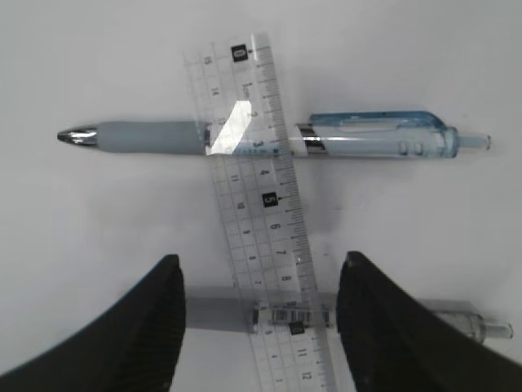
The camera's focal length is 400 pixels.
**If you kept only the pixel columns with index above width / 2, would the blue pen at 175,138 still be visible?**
no

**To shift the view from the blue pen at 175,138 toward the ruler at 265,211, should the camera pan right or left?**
right

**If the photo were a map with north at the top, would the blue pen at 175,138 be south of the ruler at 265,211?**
no

